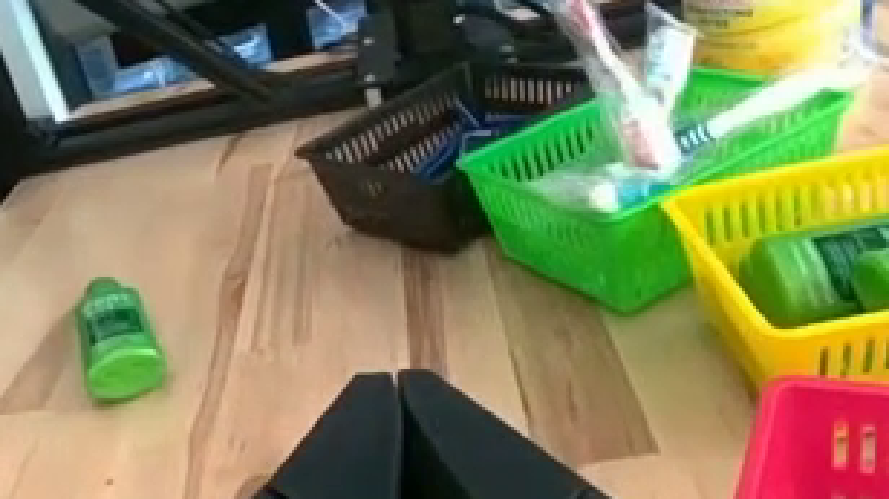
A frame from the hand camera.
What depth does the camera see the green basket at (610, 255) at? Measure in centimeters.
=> Roughly 40 cm.
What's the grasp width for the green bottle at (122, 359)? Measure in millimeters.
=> Roughly 35 mm.
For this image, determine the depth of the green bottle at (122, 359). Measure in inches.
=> Roughly 18 in.
